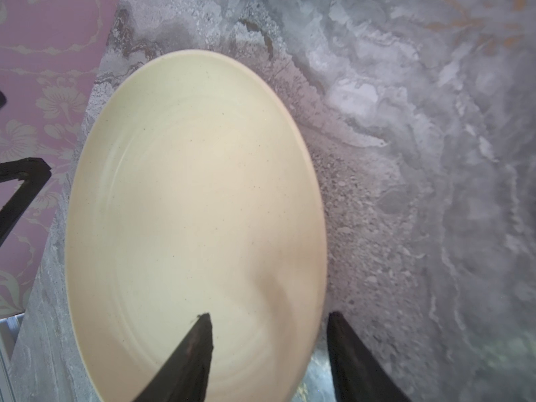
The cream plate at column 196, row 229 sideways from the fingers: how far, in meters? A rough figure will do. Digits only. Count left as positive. 0.05
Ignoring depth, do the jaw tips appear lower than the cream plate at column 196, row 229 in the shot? yes
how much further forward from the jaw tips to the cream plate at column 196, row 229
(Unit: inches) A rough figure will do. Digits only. 2
